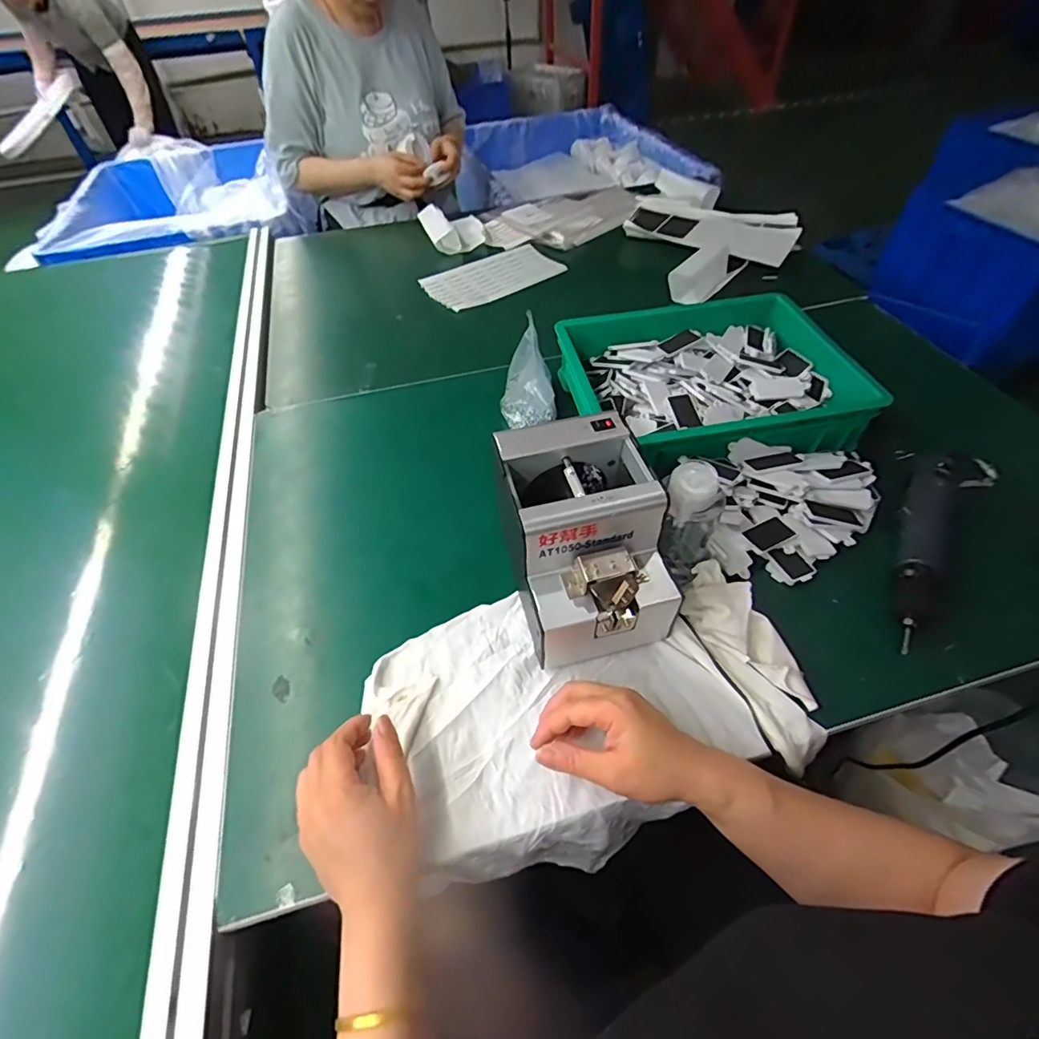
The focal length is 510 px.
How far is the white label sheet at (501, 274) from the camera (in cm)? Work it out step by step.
Endpoints: (432, 299), (552, 260)
True span ≈ 23.9 cm
Span in pixels = √((552 − 432)² + (299 − 260)²) = 126 px
Distance = focal length × true span ÷ span in pixels = 510 × 23.9 ÷ 126 = 96.7 cm
